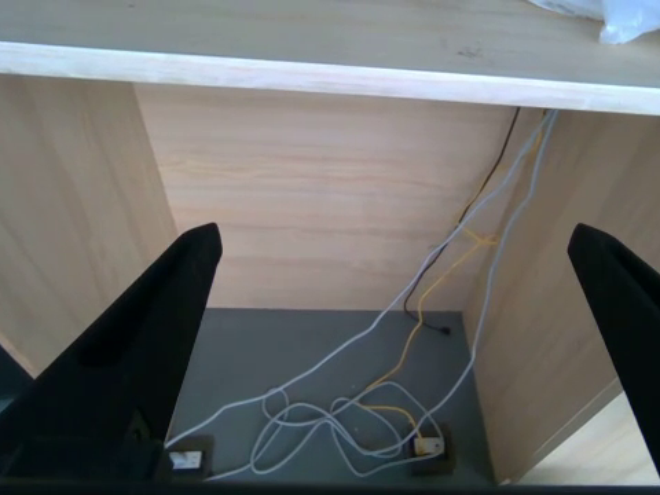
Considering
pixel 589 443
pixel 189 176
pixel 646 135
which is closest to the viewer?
pixel 646 135

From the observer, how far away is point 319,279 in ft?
3.97

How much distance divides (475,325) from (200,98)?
33.05 inches

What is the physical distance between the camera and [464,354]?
1214 mm

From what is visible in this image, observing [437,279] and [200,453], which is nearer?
[200,453]

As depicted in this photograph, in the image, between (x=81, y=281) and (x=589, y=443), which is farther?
(x=589, y=443)

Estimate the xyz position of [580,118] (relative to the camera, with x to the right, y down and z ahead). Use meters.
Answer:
(0.421, -0.215, 0.743)

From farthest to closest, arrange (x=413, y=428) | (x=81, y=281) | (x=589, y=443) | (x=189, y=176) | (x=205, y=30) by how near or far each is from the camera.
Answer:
1. (x=413, y=428)
2. (x=189, y=176)
3. (x=589, y=443)
4. (x=81, y=281)
5. (x=205, y=30)

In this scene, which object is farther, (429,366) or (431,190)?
(429,366)

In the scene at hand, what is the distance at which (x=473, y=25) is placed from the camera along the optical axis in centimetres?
31.9

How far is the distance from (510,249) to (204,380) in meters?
0.80

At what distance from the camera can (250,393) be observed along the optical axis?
1.15 metres

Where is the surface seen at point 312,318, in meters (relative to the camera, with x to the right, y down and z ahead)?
(-0.041, 0.198, 1.289)

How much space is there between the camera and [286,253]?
1139mm

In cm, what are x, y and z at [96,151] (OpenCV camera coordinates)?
(-33.9, -14.0, 71.2)

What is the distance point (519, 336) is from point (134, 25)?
0.89 m

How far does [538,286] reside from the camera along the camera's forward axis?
2.826 feet

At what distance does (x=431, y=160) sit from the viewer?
91.9 cm

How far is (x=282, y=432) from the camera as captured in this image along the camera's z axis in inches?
43.11

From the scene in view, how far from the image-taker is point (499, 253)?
40.15 inches

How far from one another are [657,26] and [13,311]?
65.6 cm

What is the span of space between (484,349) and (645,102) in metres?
0.96

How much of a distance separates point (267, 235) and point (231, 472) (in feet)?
1.76
